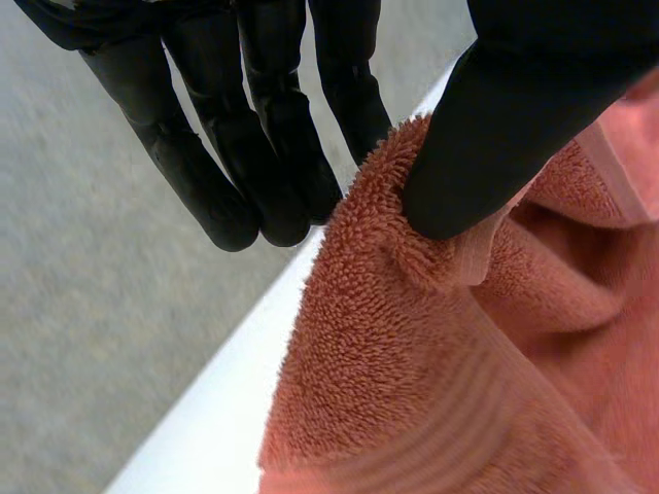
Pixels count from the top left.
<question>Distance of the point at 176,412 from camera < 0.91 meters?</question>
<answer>Yep</answer>
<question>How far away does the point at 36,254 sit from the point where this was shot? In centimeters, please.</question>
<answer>It's about 54.9 centimeters away.</answer>
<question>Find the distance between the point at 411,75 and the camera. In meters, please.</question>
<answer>It's roughly 0.910 meters from the lens.</answer>
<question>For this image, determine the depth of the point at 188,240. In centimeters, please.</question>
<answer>Roughly 65.8 centimeters.</answer>
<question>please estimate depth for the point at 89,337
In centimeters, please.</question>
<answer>Around 58.7 centimeters.</answer>
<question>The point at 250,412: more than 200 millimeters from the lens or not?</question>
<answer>Yep</answer>
